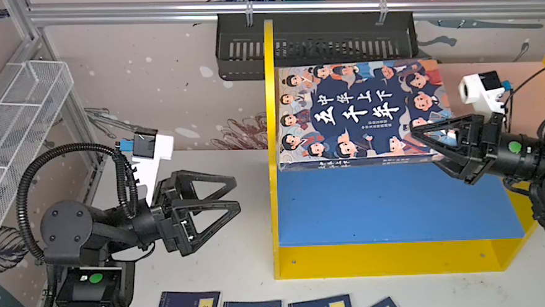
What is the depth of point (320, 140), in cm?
61.3
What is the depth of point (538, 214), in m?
0.541
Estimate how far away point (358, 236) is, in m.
0.888
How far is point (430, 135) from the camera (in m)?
0.596
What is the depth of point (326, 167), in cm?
61.2
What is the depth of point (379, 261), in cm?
100.2
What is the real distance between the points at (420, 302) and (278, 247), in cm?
32.7
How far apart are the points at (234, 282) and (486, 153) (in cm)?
61.3
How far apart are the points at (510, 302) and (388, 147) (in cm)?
56.8
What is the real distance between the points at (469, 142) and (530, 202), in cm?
10.2
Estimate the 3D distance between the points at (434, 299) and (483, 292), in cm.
11.8
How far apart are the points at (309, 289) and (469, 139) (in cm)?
51.8
